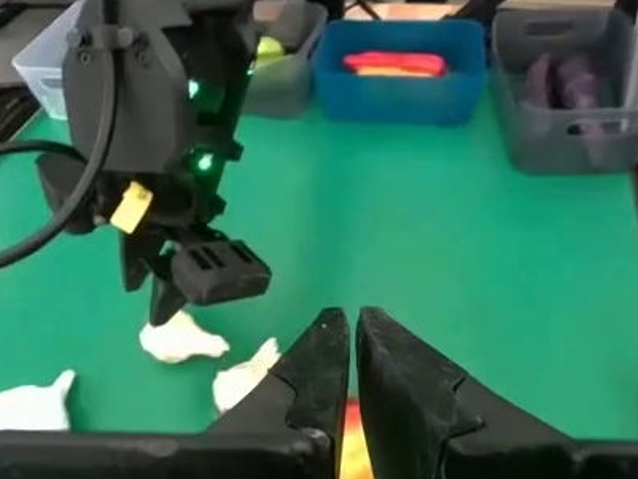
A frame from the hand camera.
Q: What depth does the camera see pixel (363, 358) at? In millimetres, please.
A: 95 mm
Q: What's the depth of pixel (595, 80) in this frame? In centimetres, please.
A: 58.4 cm
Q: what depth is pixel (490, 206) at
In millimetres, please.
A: 517 mm
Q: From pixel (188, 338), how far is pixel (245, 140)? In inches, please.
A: 11.0 in
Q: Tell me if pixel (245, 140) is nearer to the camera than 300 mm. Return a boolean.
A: false
